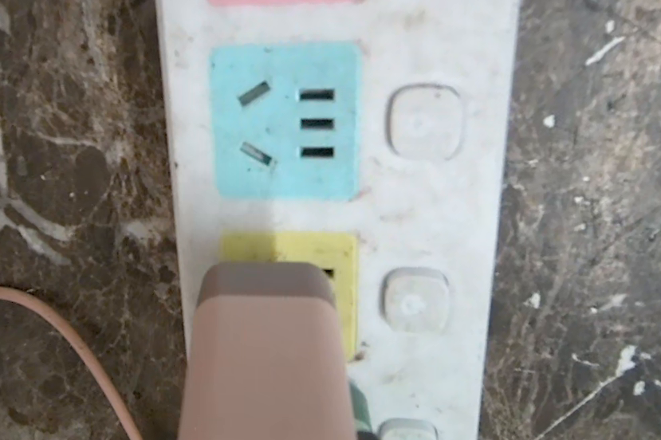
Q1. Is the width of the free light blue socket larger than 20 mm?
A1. Yes

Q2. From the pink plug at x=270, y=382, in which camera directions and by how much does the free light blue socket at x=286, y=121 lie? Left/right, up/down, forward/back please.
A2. Right: 4 mm, up: 39 mm, forward: 42 mm

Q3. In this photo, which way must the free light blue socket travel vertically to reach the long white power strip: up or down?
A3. Down

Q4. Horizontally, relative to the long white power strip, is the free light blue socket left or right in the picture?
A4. Left

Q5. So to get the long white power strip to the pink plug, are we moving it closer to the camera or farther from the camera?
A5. Closer

